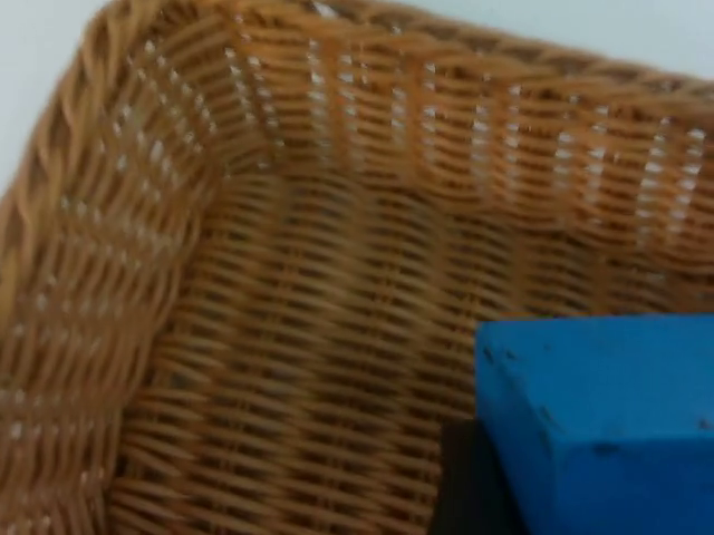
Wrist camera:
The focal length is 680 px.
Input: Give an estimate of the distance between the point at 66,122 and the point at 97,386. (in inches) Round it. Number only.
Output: 3
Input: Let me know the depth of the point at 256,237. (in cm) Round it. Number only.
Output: 21
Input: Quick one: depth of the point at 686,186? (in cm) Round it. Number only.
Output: 19
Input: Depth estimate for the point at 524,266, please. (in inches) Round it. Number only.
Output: 8
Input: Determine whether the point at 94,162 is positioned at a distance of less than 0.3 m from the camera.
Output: Yep
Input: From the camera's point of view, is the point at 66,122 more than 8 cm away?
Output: Yep
